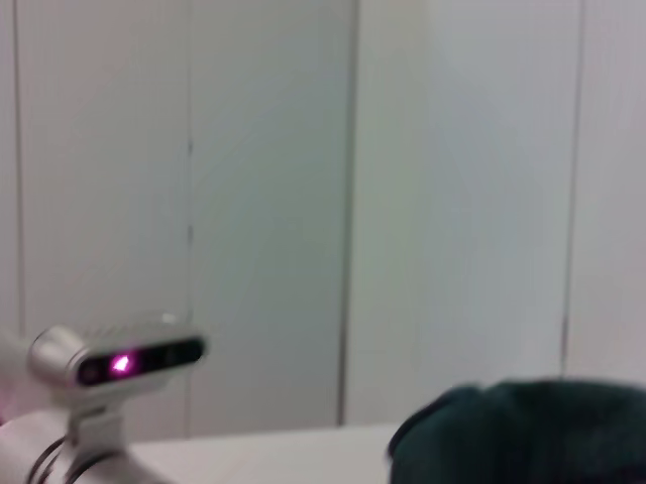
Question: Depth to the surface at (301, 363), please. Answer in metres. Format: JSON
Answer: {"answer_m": 1.43}

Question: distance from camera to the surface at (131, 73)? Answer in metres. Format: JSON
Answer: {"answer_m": 1.32}

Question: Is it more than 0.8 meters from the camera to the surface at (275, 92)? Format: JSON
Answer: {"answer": true}

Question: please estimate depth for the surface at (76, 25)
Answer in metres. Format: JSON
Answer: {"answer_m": 1.30}

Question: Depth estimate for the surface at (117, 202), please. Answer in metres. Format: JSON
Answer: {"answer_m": 1.32}

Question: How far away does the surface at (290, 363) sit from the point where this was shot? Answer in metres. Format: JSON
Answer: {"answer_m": 1.43}

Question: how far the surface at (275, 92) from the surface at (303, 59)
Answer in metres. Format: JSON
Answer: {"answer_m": 0.10}

